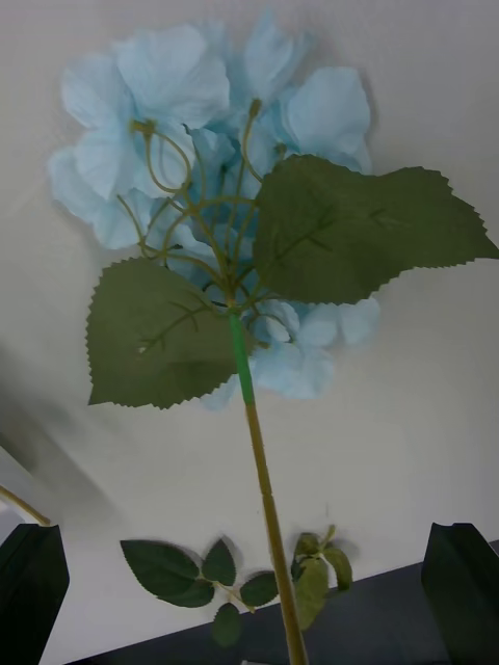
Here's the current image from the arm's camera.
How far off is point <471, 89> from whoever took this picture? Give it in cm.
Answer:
Close to 19.7 cm.
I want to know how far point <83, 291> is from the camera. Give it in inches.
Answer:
About 9.7 in.
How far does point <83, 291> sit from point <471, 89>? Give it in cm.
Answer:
It's about 23.5 cm.
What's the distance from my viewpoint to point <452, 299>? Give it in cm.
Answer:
Its depth is about 25.0 cm.
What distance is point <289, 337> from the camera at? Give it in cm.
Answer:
About 23.2 cm from the camera.
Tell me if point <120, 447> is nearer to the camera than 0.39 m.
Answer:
Yes.
